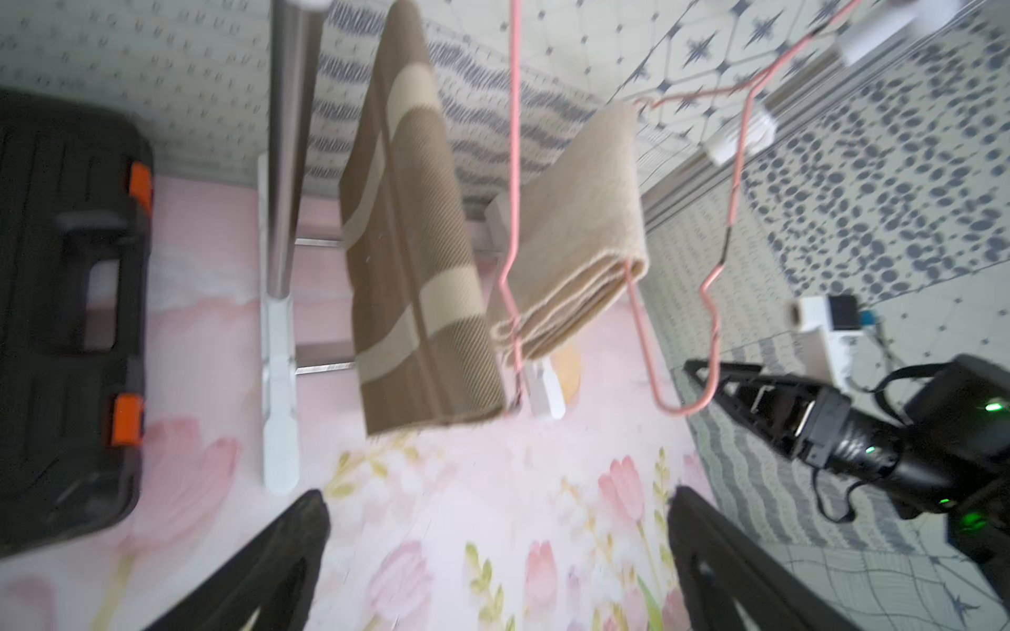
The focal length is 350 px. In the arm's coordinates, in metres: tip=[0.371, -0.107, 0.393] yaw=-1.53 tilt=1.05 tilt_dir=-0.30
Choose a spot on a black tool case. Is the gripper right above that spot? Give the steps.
Black tool case: at (82, 500)
Spot straight below the gripper: (325, 508)
Offset right in the picture ≈ -0.172 m
Offset up in the picture ≈ 0.005 m
Picture right, in the arm's axes = (cos(yaw), sin(yaw)) = (cos(-1.53), sin(-1.53)) = (0.041, -0.999)
Picture up, in the arm's axes = (-sin(yaw), cos(yaw)) = (0.999, 0.041)
Move = offset right · picture right + offset up · picture up = -0.172 · (0.041, -0.999) + 0.005 · (0.999, 0.041) = (-0.002, 0.172) m
Target = tip + move = (0.371, -0.107) + (-0.002, 0.172) = (0.369, 0.065) m
Distance to move = √((-0.002)² + 0.172²) = 0.172 m
Lined up (within 0.02 m)? 0.172 ≥ 0.02, so no
